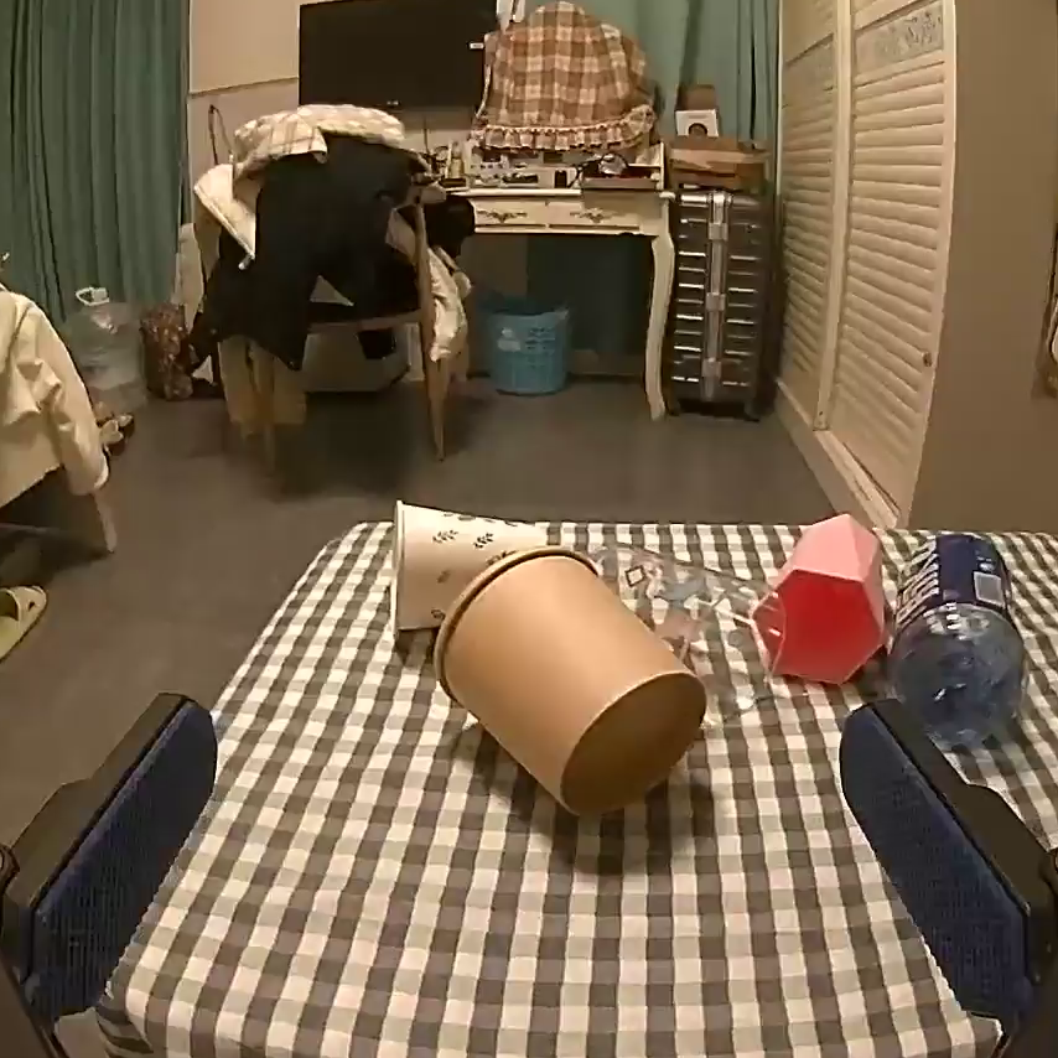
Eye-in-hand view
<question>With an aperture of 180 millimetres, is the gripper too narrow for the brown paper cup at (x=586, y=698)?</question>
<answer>No.</answer>
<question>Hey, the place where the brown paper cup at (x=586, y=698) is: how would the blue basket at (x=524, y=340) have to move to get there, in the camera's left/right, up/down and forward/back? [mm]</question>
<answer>Right 27 millimetres, down 547 millimetres, back 2177 millimetres.</answer>
